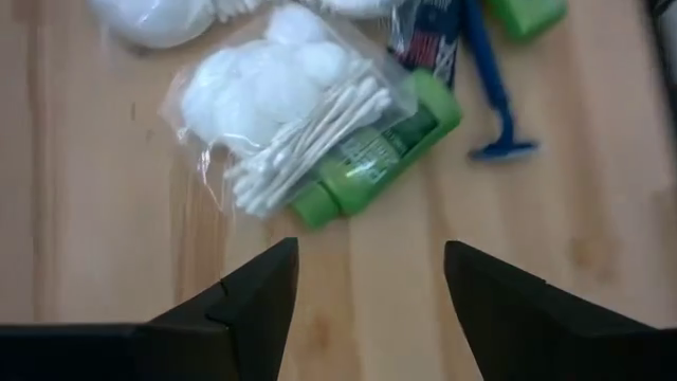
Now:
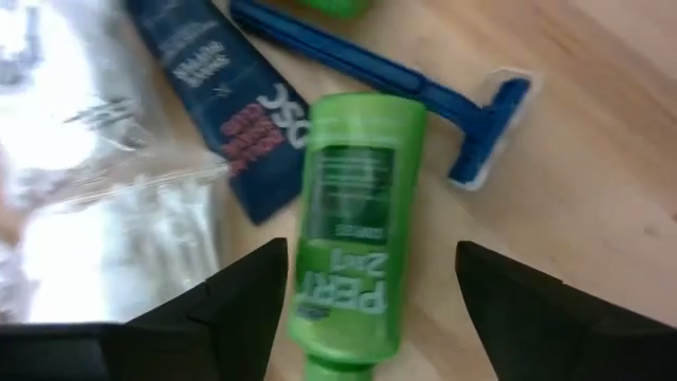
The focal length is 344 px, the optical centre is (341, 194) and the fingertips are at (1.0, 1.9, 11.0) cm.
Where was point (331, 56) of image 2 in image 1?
[478, 58]
